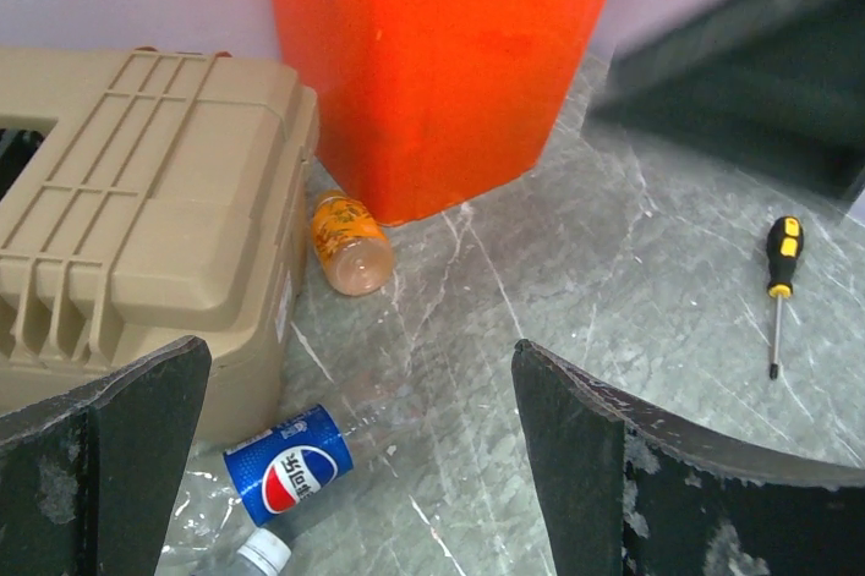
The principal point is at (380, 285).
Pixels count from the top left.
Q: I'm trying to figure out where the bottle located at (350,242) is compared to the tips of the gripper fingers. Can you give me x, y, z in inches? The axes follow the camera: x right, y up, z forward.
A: [-0.8, 2.1, 11.9]
